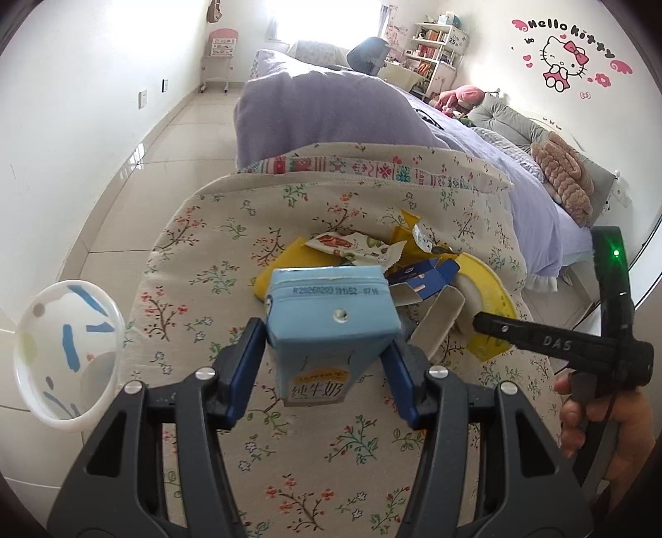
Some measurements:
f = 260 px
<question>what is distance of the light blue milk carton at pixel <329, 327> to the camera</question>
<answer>about 9.3 cm</answer>
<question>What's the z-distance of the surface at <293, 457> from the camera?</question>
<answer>about 16.0 cm</answer>
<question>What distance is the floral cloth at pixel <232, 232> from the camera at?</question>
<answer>about 29.9 cm</answer>
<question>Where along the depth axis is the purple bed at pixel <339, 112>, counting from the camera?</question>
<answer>about 26.3 cm</answer>
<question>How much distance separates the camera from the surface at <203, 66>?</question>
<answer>about 194.5 cm</answer>
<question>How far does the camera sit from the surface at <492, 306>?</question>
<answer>about 20.9 cm</answer>
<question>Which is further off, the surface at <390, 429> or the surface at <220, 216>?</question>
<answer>the surface at <220, 216></answer>
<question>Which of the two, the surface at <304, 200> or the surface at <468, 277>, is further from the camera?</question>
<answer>the surface at <304, 200></answer>
